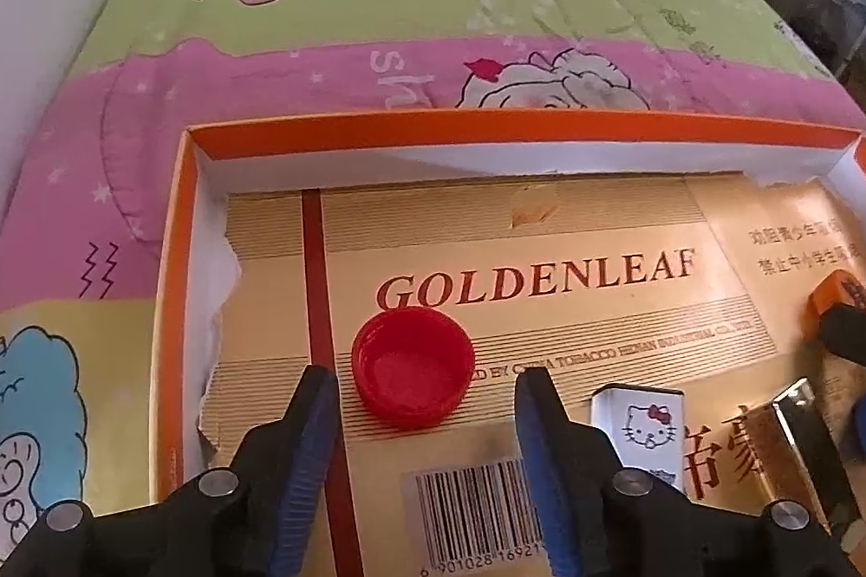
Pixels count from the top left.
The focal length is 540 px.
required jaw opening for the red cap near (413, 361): 3.0 centimetres
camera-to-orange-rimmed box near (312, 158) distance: 16.4 centimetres
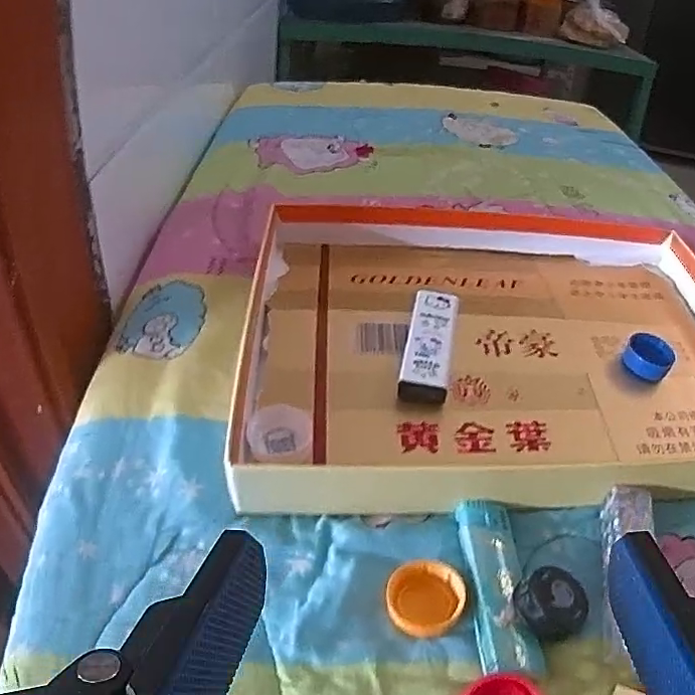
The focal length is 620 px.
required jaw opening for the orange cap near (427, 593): 3.2 centimetres
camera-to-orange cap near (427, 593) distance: 23.5 centimetres
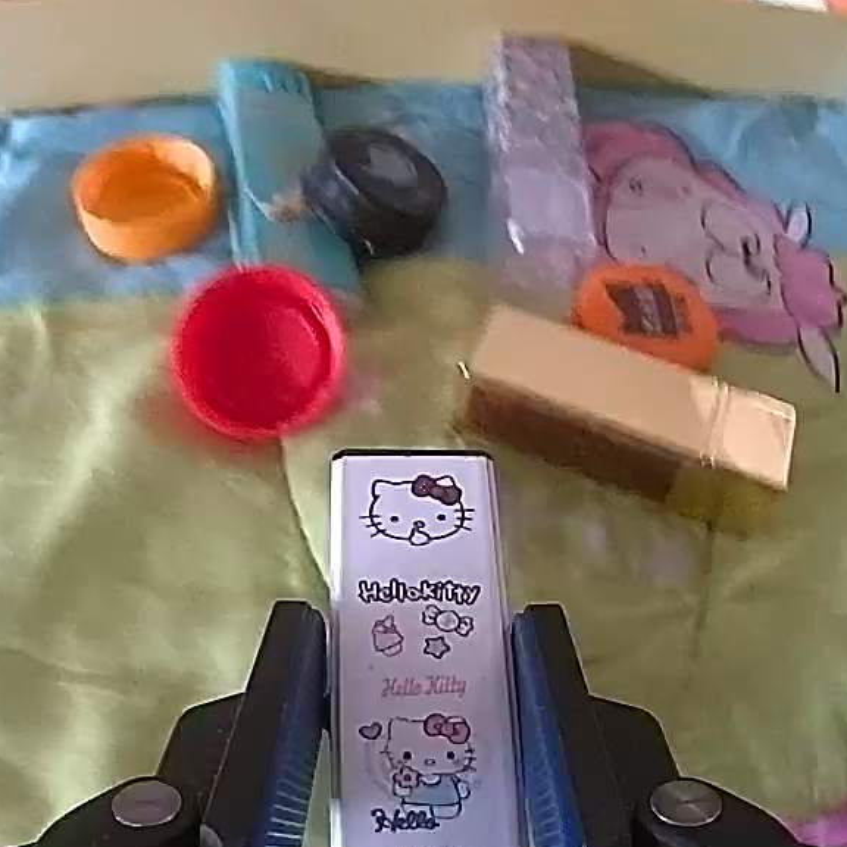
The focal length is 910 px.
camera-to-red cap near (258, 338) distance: 16.2 centimetres
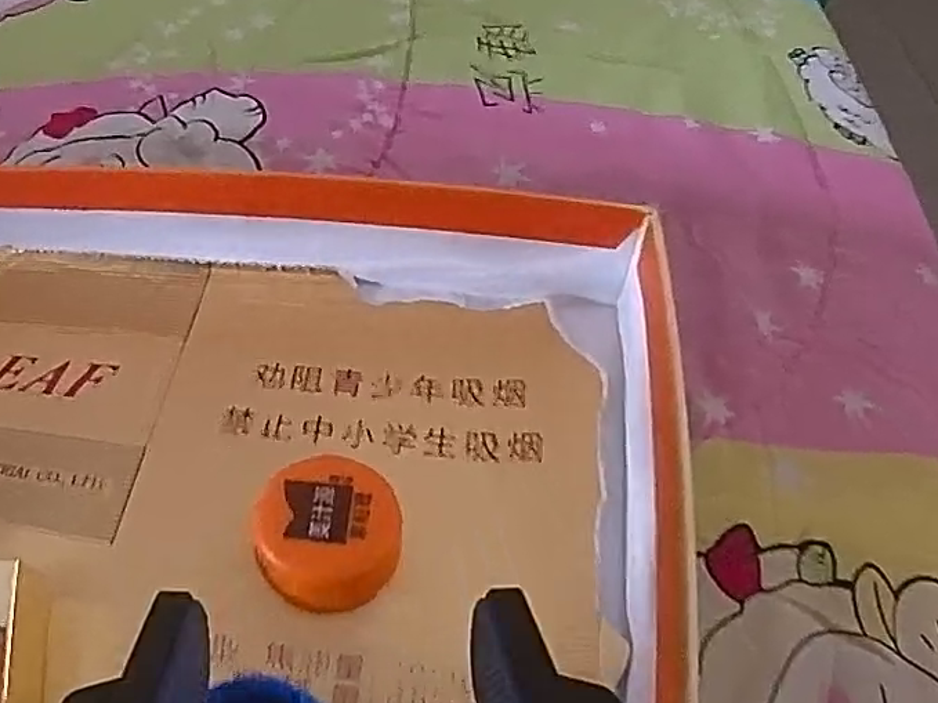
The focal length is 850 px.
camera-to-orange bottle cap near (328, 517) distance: 16.5 centimetres
